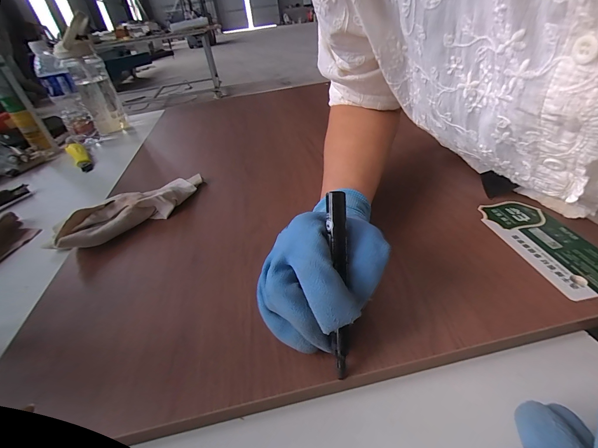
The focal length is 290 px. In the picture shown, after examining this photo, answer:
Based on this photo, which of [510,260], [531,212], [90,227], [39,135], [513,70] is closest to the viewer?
[513,70]

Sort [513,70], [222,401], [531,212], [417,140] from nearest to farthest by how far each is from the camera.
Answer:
[513,70]
[222,401]
[531,212]
[417,140]

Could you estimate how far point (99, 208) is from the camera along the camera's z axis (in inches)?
15.02

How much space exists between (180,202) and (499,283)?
15.36 inches

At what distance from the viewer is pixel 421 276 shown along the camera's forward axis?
0.884ft

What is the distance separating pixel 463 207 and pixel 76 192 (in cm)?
71.0

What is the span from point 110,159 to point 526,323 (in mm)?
814

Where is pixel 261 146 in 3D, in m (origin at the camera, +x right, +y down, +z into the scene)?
(-0.073, -0.154, 0.577)

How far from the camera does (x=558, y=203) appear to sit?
0.310 metres

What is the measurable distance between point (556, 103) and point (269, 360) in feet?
0.777

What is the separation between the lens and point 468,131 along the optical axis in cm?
21.2

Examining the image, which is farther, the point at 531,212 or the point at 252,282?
the point at 531,212

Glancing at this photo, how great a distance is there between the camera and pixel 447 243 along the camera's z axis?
30.4 cm

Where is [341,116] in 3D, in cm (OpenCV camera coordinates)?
(5.2, -13.1, 35.4)

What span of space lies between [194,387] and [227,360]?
28mm

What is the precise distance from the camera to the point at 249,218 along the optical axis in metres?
0.375

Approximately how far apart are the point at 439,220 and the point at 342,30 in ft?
0.725

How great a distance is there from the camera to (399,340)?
0.733ft

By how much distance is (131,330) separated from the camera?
26.1 centimetres

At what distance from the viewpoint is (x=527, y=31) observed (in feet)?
0.456

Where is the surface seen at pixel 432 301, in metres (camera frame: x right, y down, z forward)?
(0.114, 0.067, 0.249)

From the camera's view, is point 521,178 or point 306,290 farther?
point 521,178

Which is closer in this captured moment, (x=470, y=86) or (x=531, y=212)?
(x=470, y=86)
